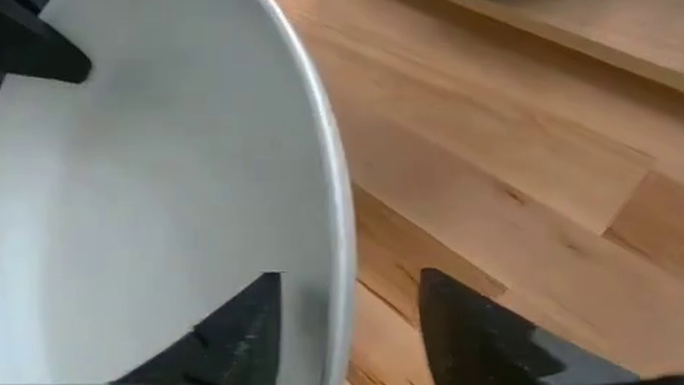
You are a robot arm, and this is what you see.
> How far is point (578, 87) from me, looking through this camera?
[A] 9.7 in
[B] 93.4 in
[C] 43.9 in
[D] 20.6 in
A
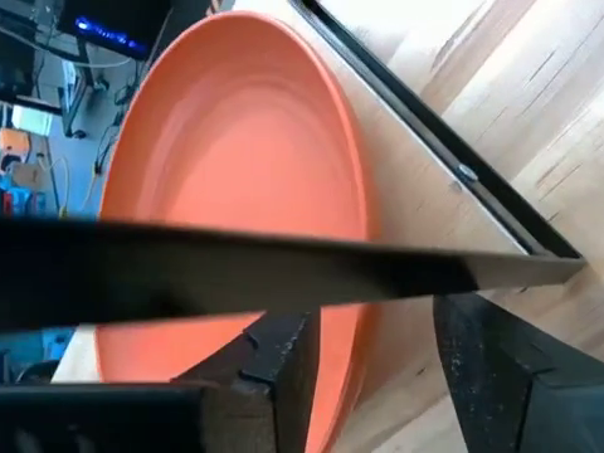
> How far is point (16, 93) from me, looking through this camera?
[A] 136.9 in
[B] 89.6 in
A
